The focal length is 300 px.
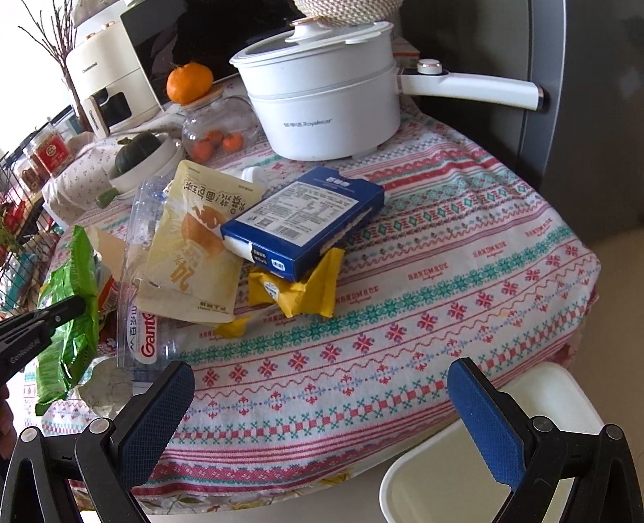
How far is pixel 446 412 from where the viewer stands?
0.674 ft

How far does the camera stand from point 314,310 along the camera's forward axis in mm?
236

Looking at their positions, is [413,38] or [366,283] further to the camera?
[413,38]

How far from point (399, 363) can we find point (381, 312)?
51 millimetres

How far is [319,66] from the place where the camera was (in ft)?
0.94

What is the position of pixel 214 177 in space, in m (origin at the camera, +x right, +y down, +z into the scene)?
(-0.110, -0.095, 0.282)

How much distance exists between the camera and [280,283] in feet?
0.81

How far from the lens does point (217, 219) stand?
0.28 meters

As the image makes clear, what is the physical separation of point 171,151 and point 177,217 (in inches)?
12.57

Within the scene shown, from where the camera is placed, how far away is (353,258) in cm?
30.4

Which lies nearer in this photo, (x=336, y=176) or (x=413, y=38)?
(x=336, y=176)

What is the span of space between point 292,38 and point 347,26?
8.2cm

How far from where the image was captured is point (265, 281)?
0.26 meters

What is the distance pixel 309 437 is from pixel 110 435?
0.609 ft

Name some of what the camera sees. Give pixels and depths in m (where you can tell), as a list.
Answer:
- white pot [326, 109]: 0.336 m
- cluttered desk [443, 258]: 0.278 m
- pale yellow pouch [197, 250]: 0.264 m
- yellow wrapper [298, 290]: 0.233 m
- blue box [306, 221]: 0.266 m
- white bin [475, 475]

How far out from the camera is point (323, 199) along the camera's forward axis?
29.8cm

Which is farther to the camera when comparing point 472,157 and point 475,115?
point 475,115

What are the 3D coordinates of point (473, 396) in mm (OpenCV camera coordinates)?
(43, 35, 72)
